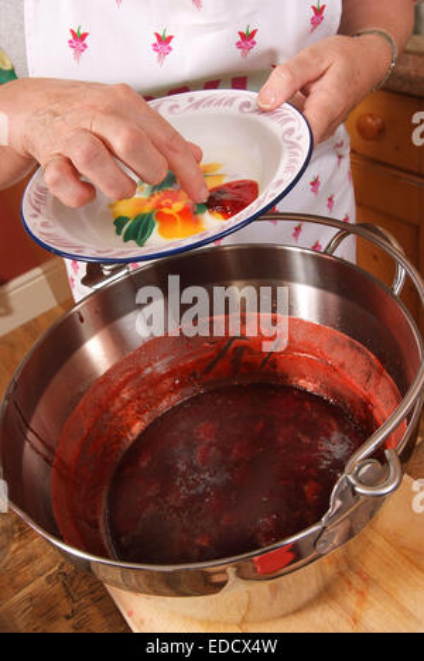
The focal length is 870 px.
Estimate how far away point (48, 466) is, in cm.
61.8
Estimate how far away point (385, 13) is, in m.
0.797
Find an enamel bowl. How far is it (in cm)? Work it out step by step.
Pixel: (224, 163)
Edge pixels: (43, 245), (305, 120)
Apparent span = √((305 − 43)² + (245 − 120)²) = 290 px
Physical span ≈ 22.0 cm
Distance from the camera = focal length × physical span ÷ apparent span = 870 × 22.0 ÷ 290 = 66.0 cm
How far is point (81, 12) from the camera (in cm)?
71.1
